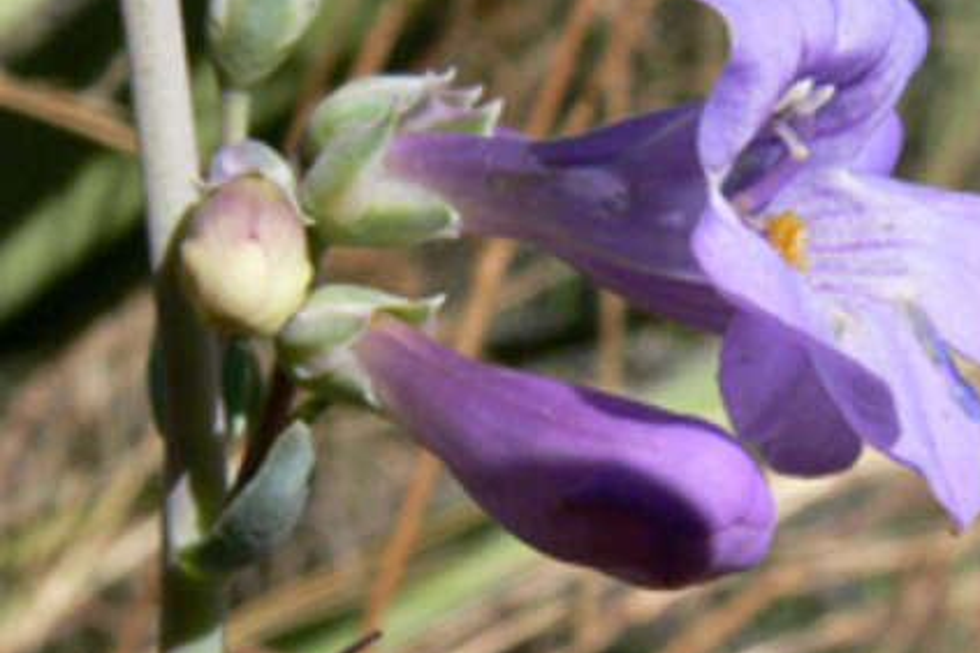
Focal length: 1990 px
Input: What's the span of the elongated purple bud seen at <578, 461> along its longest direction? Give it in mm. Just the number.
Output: 16
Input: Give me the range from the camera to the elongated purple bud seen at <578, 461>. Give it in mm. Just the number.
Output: 71
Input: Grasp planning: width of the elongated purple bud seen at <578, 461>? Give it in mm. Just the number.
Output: 6
